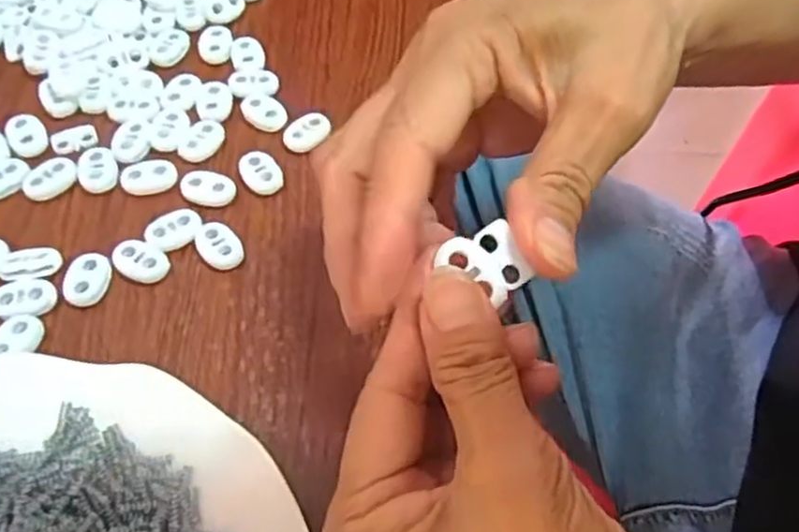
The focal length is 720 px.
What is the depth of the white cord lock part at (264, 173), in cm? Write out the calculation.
Edge pixels: (238, 173), (283, 173)
Actual span ≈ 1.9 cm
Span in pixels = 283 - 238 = 45 px
Distance = focal length * actual span / span in pixels = 720 * 1.9 / 45 = 30.4 cm
